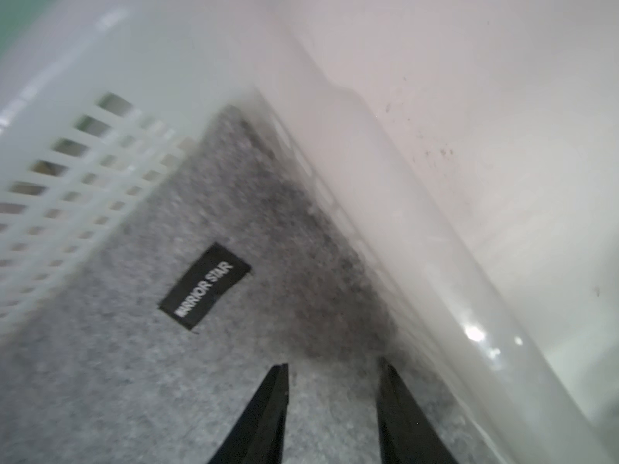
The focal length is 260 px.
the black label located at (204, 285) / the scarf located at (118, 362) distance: 0.053 m.
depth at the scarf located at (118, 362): 0.127 m.
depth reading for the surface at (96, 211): 0.113 m.
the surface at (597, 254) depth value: 0.135 m.
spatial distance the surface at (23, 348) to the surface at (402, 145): 0.209 m.
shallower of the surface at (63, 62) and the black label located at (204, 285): The surface at (63, 62).
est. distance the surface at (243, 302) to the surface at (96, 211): 0.069 m.
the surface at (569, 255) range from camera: 0.138 m.
